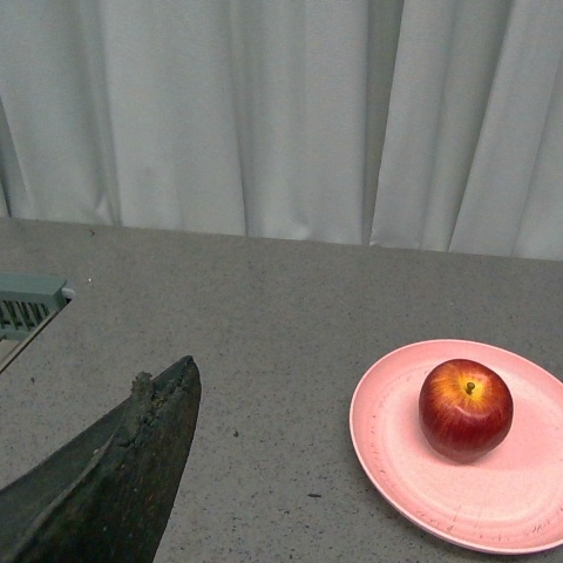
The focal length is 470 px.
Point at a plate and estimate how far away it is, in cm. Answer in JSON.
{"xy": [537, 489], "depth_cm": 39.2}
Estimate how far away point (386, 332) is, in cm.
57.3
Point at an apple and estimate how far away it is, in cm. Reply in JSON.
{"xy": [463, 398], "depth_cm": 38.6}
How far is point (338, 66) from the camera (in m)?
0.617
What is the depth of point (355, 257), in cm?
72.7
